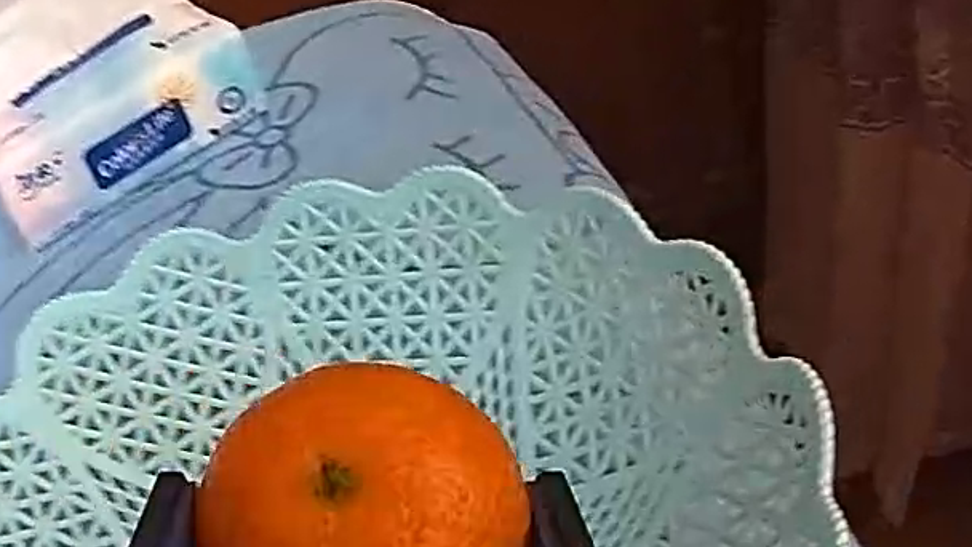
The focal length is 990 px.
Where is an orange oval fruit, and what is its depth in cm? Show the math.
Pixel: (358, 509)
Opposite edges: (195, 522), (528, 522)
Span in pixels = 528 - 195 = 333 px
Real span ≈ 3.7 cm
Distance from the camera = focal length * real span / span in pixels = 990 * 3.7 / 333 = 11.0 cm
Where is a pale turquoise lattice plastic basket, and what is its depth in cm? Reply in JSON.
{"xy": [606, 343], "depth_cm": 23.6}
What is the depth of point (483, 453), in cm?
10.8
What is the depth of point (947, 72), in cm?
63.2
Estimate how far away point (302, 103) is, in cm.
43.7
